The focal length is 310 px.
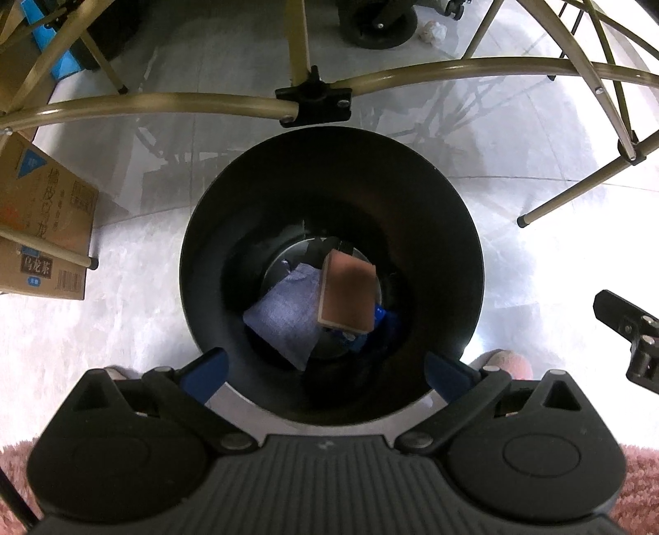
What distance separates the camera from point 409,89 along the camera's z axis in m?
0.543

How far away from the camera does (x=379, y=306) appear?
451 millimetres

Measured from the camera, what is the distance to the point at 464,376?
0.098 meters

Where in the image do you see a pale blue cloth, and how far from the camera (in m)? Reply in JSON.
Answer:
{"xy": [284, 313], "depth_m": 0.363}

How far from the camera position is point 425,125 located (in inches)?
20.92

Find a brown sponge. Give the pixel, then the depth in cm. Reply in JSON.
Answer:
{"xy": [348, 294], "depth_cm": 40.5}

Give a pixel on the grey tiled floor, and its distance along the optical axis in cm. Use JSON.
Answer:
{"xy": [136, 288], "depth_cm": 45.6}

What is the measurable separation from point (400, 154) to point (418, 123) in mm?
387

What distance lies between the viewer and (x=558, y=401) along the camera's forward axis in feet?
0.233

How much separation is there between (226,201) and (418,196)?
159 millimetres

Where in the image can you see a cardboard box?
[41, 231]

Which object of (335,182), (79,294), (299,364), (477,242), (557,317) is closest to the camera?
(477,242)

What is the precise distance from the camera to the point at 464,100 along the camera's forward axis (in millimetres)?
551

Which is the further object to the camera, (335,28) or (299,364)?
(335,28)

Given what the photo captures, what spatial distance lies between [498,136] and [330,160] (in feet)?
1.684

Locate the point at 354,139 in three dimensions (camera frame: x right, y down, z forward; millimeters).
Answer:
(21, -108, 226)

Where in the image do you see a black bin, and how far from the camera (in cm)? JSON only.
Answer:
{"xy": [206, 231], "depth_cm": 22.2}

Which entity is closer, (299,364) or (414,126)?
(299,364)

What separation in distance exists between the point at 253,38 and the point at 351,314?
660 millimetres

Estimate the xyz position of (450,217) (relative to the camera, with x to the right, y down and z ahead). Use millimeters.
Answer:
(99, -46, 230)

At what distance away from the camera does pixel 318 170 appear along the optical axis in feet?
0.871

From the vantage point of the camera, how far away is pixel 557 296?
0.497 metres
